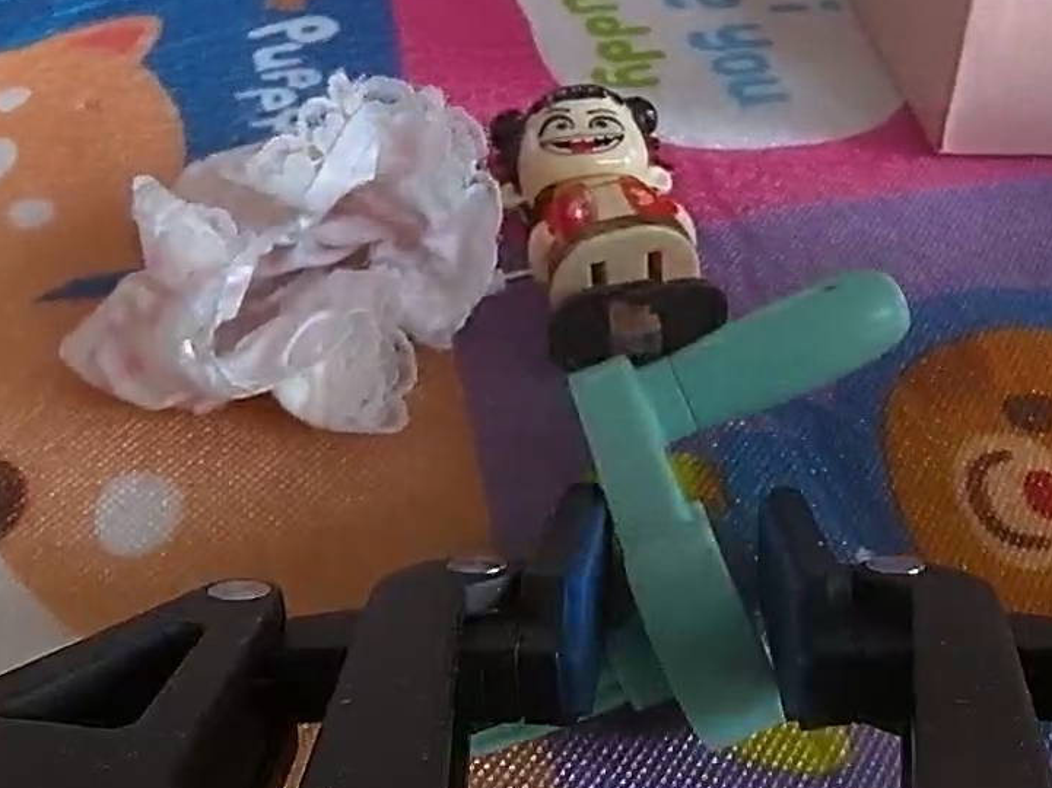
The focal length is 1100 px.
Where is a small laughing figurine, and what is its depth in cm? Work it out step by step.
Position in the image: (612, 244)
Endpoints: (527, 253), (671, 198)
Span in the image = sqrt((671 - 527)^2 + (253 - 198)^2) = 154 px
Actual span ≈ 2.8 cm
Depth = focal length * actual span / span in the image = 1100 * 2.8 / 154 = 20.0 cm
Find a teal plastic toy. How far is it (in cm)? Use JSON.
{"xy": [790, 349], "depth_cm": 16.1}
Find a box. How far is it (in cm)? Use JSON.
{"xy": [1033, 26], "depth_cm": 23.6}
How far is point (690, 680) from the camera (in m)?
0.122
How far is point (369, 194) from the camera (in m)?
0.179
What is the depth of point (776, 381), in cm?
16.1
